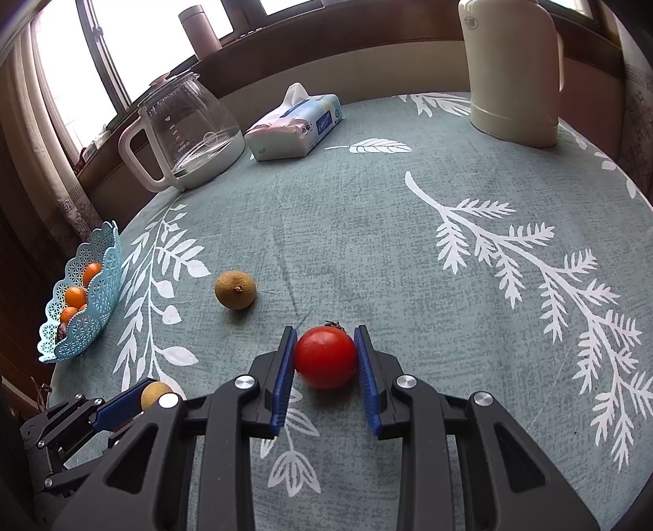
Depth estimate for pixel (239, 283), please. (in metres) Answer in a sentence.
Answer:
The camera sees pixel (239, 283) at a depth of 0.16 m.
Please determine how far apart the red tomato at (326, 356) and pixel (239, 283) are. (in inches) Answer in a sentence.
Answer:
The actual distance between the red tomato at (326, 356) and pixel (239, 283) is close to 3 in.
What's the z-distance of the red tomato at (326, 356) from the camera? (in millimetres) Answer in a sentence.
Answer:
In this image, the depth of the red tomato at (326, 356) is roughly 104 mm.
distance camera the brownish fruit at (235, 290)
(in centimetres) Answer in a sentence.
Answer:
Along the camera's viewing axis, the brownish fruit at (235, 290) is 16 cm out.
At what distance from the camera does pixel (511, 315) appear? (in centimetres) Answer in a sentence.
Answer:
In camera coordinates, pixel (511, 315) has a depth of 11 cm.
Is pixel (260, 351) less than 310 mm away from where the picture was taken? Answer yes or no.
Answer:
yes
